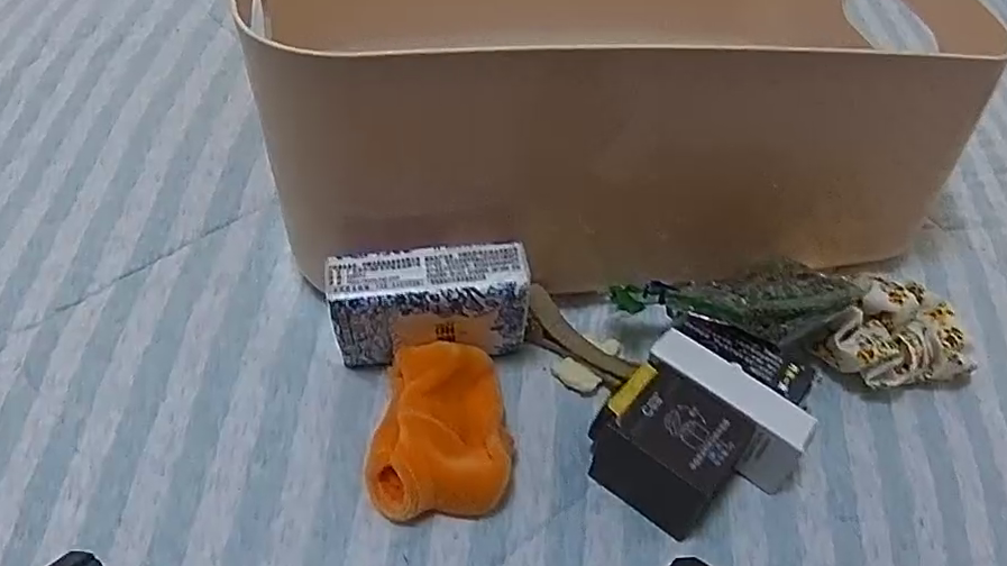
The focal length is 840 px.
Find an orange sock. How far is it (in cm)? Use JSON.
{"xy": [441, 432], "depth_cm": 26.0}
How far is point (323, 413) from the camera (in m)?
0.285
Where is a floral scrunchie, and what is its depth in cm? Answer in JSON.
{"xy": [896, 335], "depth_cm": 28.3}
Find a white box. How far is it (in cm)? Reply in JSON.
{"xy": [738, 393], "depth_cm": 25.2}
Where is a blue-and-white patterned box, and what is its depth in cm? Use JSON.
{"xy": [429, 302], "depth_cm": 26.5}
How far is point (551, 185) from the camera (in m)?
0.263
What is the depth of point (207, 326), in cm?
30.8
